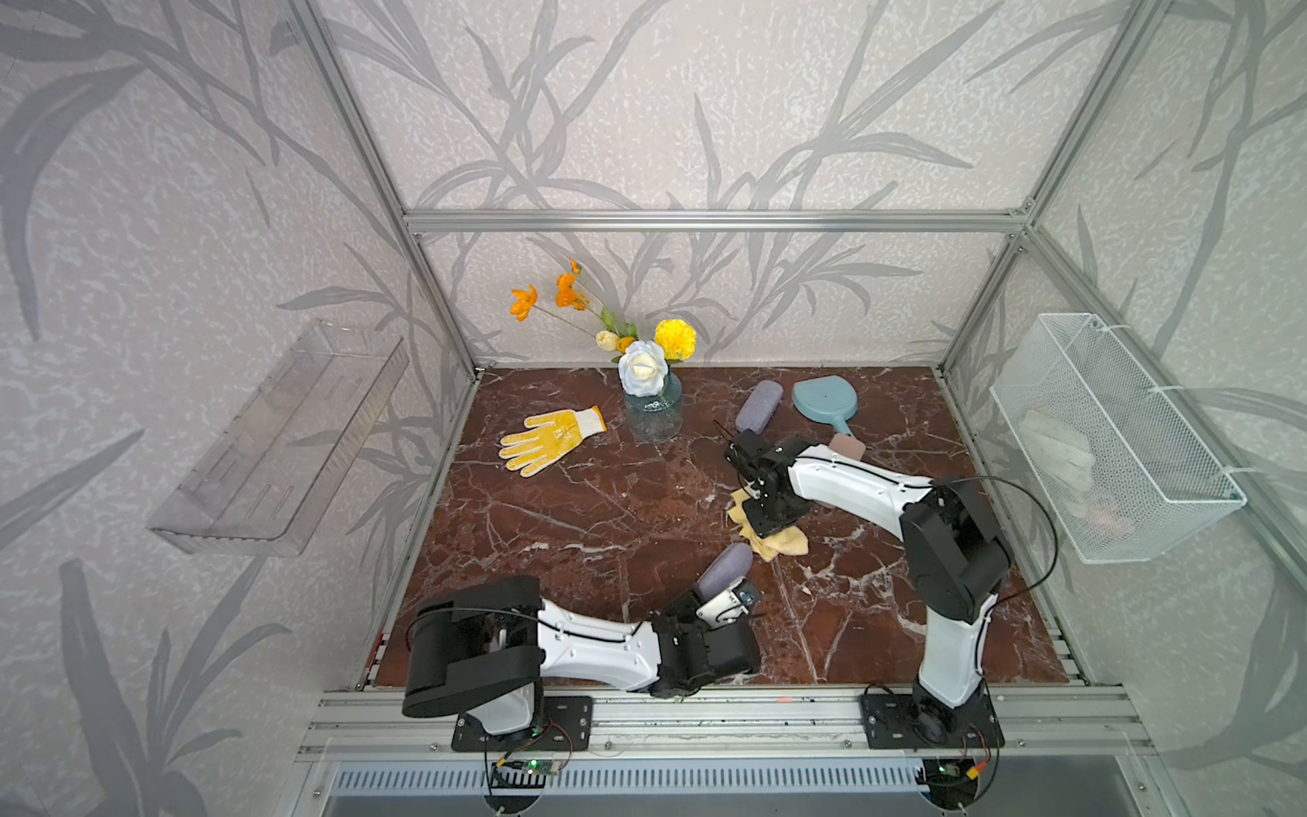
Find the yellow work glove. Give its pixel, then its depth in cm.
(547, 436), 109.5 cm
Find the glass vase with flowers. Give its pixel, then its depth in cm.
(651, 385), 78.0 cm
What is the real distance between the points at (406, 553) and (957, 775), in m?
1.017
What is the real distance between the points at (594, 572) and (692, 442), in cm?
34.3
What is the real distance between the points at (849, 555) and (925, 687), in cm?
29.2
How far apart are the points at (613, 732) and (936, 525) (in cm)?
57.1
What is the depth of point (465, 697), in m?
0.417
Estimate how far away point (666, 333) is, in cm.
85.6
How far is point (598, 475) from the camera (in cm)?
104.0
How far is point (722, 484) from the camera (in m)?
1.024
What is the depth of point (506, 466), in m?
1.050
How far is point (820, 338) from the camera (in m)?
1.224
